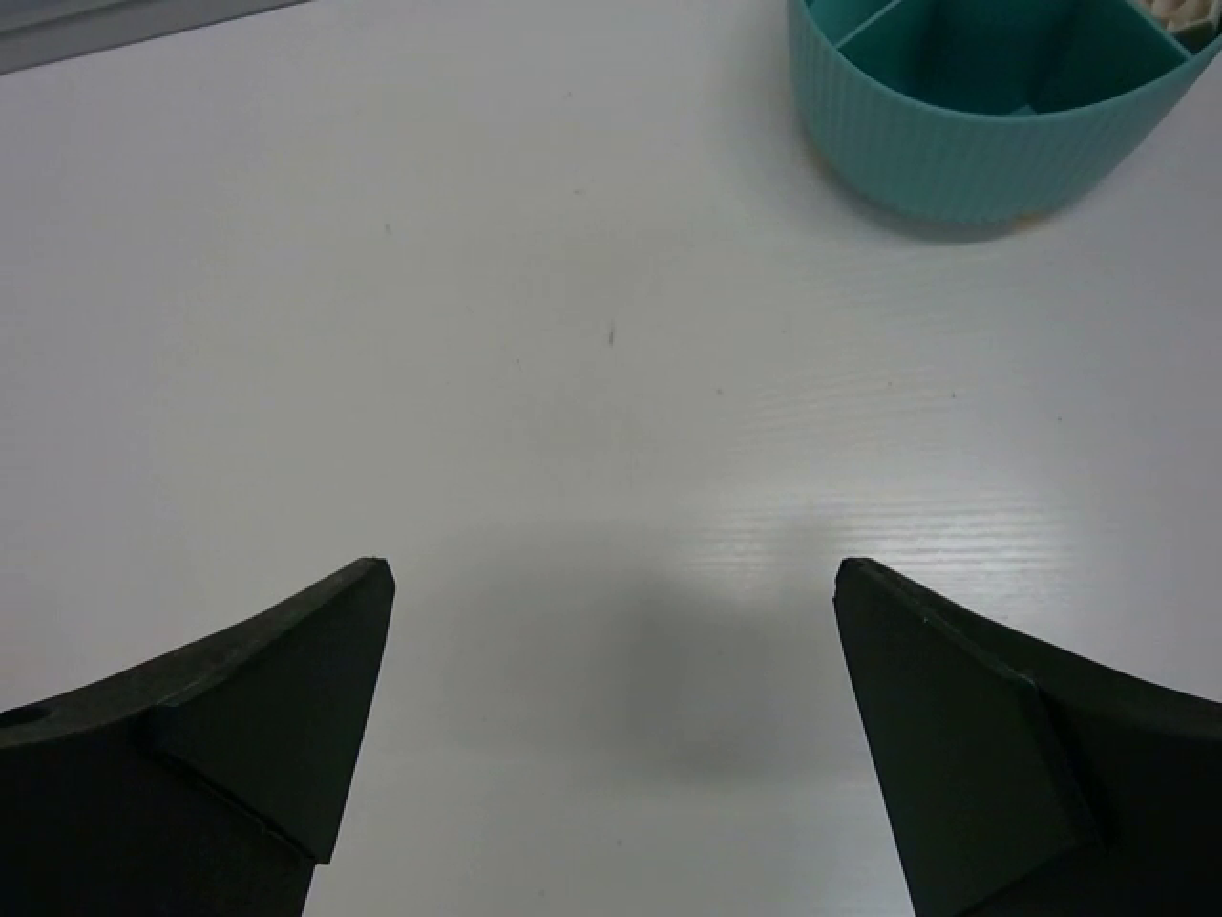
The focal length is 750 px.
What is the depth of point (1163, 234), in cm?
29.7
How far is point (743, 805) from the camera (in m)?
0.303
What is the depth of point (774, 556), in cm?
31.4
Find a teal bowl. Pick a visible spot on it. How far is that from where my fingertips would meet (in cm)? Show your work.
Where the fingertips would meet: at (610, 577), depth ≈ 14.9 cm
Teal bowl: at (905, 67), depth ≈ 27.8 cm
Ahead = object depth − fingertip depth = 27.8 − 14.9 = 12.9 cm
Right of the fingertips ≈ 10.8 cm
Down from the fingertips ≈ -17.1 cm
Total distance = √(ahead² + right² + down²) = √(12.9² + 10.8² + (-17.1)²) = 24.0 cm
